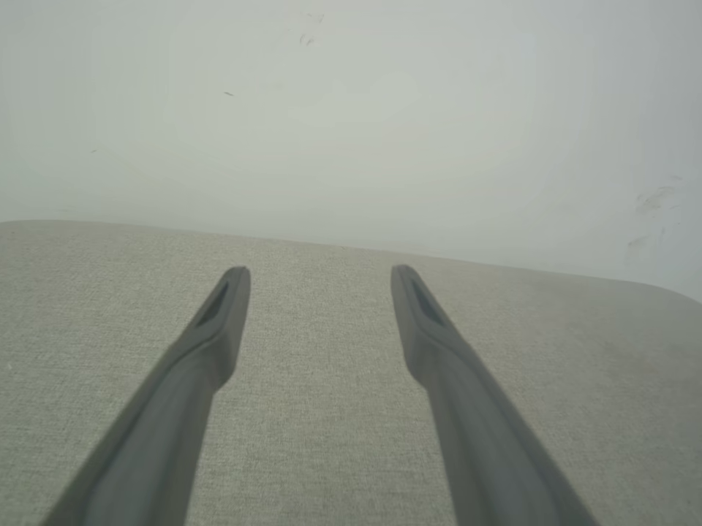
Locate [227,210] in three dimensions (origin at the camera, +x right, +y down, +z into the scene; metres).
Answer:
(-0.218, -0.093, 0.619)

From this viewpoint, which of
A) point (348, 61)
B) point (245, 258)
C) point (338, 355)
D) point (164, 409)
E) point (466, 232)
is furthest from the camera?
point (466, 232)

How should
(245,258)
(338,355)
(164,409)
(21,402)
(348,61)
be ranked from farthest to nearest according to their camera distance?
(348,61)
(245,258)
(338,355)
(21,402)
(164,409)

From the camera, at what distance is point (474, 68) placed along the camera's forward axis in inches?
22.32

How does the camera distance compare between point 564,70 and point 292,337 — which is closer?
point 292,337

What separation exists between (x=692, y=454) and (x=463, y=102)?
0.53 m

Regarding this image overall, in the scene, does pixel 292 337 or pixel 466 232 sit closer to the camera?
pixel 292 337

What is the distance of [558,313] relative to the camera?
1.403 feet

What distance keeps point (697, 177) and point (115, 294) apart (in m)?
1.02

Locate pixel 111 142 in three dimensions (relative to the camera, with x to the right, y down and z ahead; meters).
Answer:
(-0.381, -0.193, 0.540)

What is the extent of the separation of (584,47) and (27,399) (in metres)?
0.82

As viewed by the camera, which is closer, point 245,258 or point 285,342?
point 285,342

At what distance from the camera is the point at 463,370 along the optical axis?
73mm

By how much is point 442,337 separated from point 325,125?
55.4cm

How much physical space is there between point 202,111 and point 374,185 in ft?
1.00

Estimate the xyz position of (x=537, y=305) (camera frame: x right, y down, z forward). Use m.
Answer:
(0.222, 0.051, 0.434)

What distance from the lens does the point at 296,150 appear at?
0.59 metres

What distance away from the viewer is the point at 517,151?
64.4 cm

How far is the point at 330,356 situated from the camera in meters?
0.29

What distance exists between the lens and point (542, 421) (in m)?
0.28

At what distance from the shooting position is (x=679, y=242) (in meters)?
0.80

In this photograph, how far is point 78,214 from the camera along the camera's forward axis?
23.06 inches

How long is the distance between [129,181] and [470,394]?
65.7 cm
